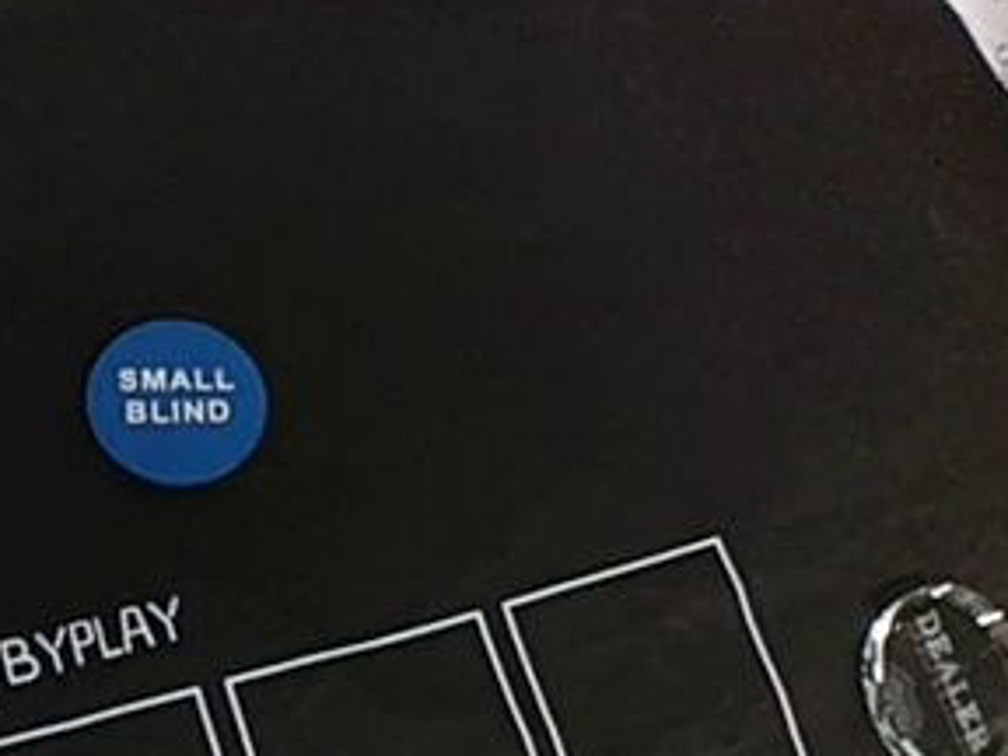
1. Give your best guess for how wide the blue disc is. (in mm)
49 millimeters
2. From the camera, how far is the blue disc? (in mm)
318 millimeters
